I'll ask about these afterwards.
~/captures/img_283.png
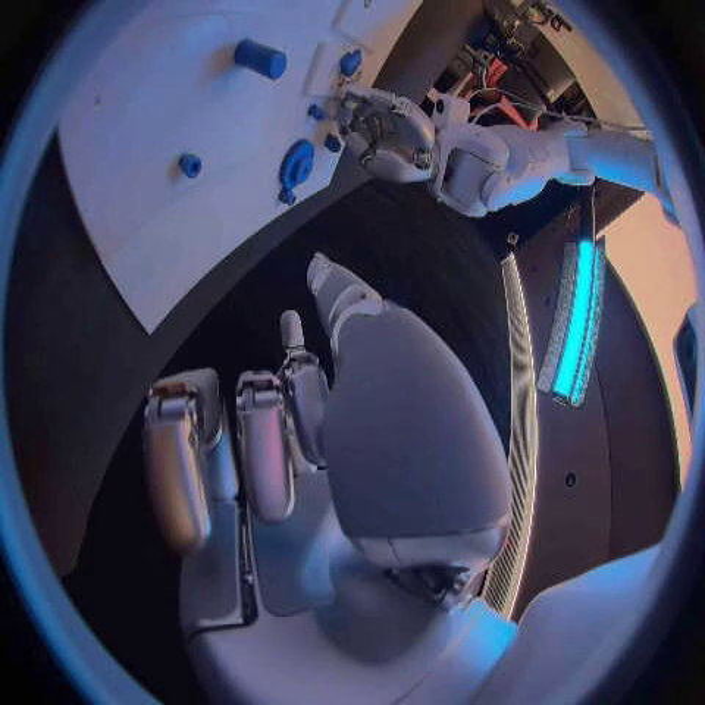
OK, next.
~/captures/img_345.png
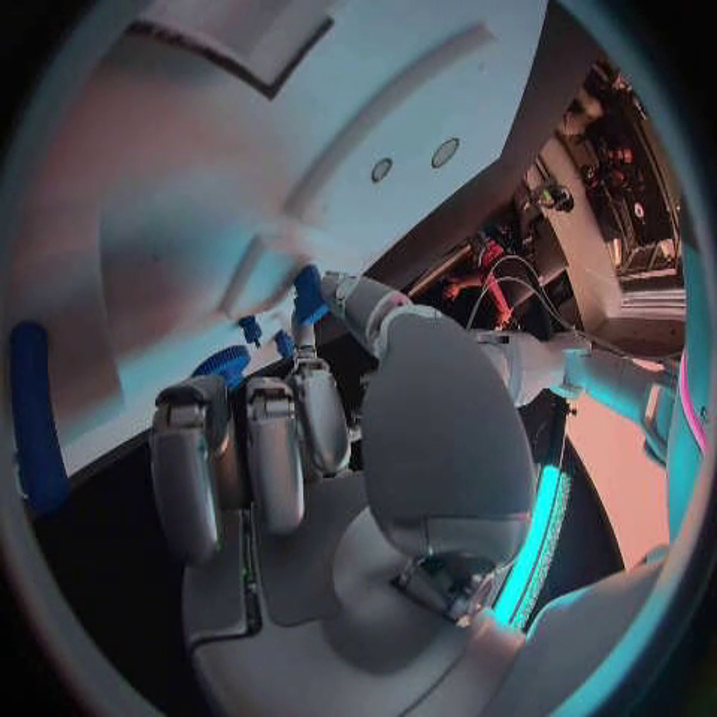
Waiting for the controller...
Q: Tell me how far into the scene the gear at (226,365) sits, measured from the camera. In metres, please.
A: 0.156 m.
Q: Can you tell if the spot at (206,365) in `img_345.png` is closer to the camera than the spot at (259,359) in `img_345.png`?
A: Yes.
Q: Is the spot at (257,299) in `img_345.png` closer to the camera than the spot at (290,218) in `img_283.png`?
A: Yes.
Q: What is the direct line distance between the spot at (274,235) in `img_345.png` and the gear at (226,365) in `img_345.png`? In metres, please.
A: 0.112 m.
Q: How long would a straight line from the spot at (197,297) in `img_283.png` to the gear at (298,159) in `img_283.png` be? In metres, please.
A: 0.205 m.
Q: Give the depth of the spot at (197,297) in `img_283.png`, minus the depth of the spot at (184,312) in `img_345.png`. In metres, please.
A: 0.146 m.
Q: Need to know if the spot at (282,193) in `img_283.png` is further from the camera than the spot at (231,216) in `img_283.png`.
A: Yes.
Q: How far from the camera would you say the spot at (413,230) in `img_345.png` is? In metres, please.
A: 0.215 m.
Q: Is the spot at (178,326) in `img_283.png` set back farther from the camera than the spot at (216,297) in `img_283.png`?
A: No.
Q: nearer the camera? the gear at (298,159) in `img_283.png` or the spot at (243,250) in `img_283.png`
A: The gear at (298,159) in `img_283.png`.
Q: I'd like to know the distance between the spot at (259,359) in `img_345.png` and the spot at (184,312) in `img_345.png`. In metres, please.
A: 0.181 m.
